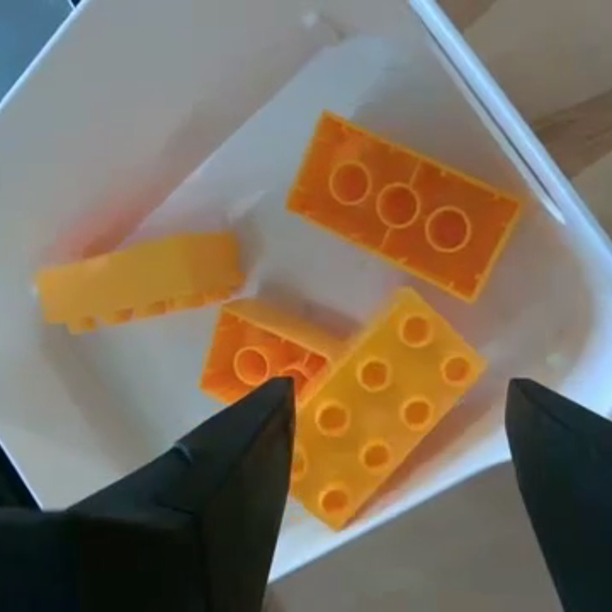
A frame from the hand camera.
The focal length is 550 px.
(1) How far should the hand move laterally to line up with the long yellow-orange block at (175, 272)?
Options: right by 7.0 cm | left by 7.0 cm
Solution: left by 7.0 cm
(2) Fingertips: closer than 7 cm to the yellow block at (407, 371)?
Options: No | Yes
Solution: Yes
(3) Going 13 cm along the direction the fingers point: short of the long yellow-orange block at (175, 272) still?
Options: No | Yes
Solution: No
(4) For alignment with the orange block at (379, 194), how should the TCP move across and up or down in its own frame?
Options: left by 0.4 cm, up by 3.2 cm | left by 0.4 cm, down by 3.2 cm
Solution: left by 0.4 cm, up by 3.2 cm
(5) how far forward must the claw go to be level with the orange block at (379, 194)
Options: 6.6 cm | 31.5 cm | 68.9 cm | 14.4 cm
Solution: 6.6 cm
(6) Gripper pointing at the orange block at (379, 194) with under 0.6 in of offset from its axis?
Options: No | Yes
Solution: No
